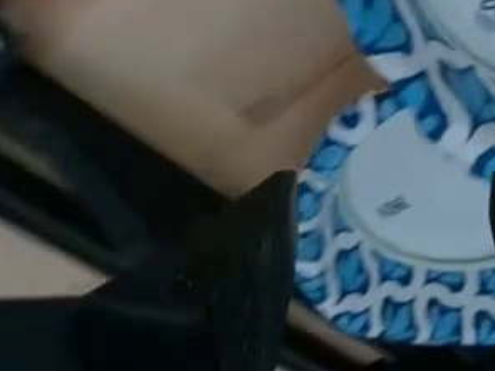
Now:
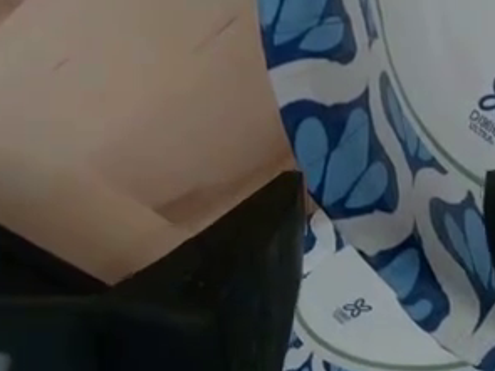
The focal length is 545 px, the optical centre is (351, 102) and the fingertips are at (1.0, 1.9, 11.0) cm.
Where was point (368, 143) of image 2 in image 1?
[390, 11]
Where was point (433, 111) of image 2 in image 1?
[445, 10]
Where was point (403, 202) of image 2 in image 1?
[418, 52]
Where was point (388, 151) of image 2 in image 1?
[406, 21]
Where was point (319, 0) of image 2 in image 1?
out of view
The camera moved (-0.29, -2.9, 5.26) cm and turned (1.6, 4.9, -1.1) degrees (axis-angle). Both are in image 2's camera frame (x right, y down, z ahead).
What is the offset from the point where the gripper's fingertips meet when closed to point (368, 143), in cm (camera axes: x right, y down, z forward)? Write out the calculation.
In image 1: (390, 11)
Lens distortion: small
With the camera's turn undone = (390, 11) rotated by (-1.6, -4.9, 1.1) degrees = (345, 27)
Shift in y = 27 − 143 = -116 px
Pixels from centre = 27 − 102 = -75 px
Depth = (focal length × move down − pixels from centre × move ahead) / shift = (545 × (-2.9) − (-75) × 5.26) / (-116) = (-1580.5 − (-394.5)) / (-116) = -1186 / (-116) = 10.2 cm
Right of the camera = (x − centre x) × depth / focal length = (368 − 351) × 10.2 / 545 = 0.3 cm
Down from the camera = (y − centre y) × depth / focal length = (143 − 102) × 10.2 / 545 = 0.8 cm
From the fingertips = (right, down, depth) − fingertips = (0.3, 0.8, 10.2) − (1.0, 1.9, 11.0) = (-0.7, -1.1, -0.8) cm
Between the fingers? maybe
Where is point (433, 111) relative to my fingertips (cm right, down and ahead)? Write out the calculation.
In image 1: (445, 10)
Lens distortion: small
With the camera's turn undone = (445, 10) rotated by (-1.6, -4.9, 1.1) degrees = (399, 28)
Shift in y = 28 − 111 = -83 px
Pixels from centre = 28 − 102 = -74 px
Depth = (focal length × move down − pixels from centre × move ahead) / shift = (545 × (-2.9) − (-74) × 5.26) / (-83) = (-1580.5 − (-389.24)) / (-83) = -1191.26 / (-83) = 14.4 cm
Right of the camera = (x − centre x) × depth / focal length = (433 − 351) × 14.4 / 545 = 2.2 cm
Down from the camera = (y − centre y) × depth / focal length = (111 − 102) × 14.4 / 545 = 0.2 cm
From the fingertips = (right, down, depth) − fingertips = (2.2, 0.2, 14.4) − (1.0, 1.9, 11.0) = (1.2, -1.7, 3.4) cm
Between the fingers? no
